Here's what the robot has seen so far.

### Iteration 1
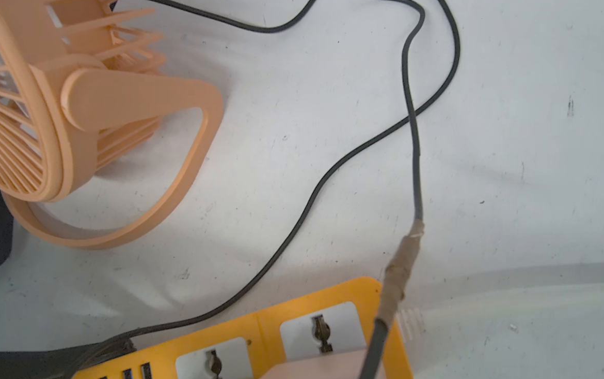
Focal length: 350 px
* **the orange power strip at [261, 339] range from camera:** 152 mm
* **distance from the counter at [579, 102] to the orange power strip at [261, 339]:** 205 mm
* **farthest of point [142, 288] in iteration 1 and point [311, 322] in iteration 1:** point [142, 288] in iteration 1

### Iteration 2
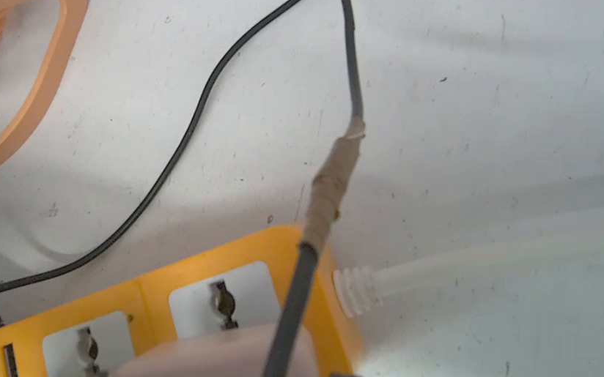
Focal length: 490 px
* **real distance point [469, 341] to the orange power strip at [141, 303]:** 104 mm
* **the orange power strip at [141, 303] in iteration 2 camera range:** 156 mm
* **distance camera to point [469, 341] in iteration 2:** 180 mm
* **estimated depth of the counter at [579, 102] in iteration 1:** 198 mm
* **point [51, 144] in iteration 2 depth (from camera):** 198 mm
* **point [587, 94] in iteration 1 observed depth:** 199 mm
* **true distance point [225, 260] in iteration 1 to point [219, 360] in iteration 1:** 56 mm
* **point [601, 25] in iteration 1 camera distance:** 209 mm
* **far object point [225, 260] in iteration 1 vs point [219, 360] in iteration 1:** point [225, 260] in iteration 1
